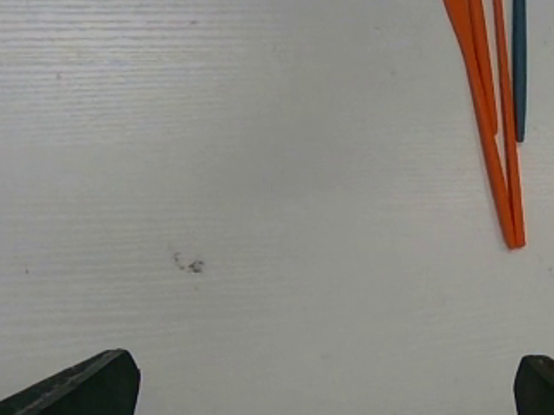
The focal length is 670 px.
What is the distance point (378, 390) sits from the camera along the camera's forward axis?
373 mm

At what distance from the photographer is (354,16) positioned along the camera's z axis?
38.8 cm

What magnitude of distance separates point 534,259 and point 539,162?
5.9cm

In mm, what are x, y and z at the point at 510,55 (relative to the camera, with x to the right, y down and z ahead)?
(139, -90, 399)

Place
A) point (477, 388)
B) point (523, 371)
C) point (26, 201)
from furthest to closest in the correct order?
point (477, 388)
point (26, 201)
point (523, 371)

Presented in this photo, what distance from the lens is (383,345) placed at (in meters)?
0.375

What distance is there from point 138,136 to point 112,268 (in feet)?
0.231

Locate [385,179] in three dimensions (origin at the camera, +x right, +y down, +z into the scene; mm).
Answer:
(62, -16, 383)

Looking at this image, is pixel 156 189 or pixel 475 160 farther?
pixel 475 160

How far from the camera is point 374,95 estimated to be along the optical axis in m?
0.386

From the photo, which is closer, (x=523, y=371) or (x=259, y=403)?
(x=523, y=371)

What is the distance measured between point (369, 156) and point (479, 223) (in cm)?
7.7

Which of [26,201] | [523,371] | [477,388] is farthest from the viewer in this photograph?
[477,388]

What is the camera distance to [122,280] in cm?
35.9

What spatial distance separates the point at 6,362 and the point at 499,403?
0.276 m

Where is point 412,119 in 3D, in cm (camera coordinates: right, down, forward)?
(7.8, -5.0, 38.8)

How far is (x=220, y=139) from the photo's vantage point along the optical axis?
1.221 ft

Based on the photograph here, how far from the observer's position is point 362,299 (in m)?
0.376

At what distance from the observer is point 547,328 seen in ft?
1.278

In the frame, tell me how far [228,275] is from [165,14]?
0.141m

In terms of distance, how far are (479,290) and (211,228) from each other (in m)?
0.160

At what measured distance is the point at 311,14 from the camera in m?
0.384
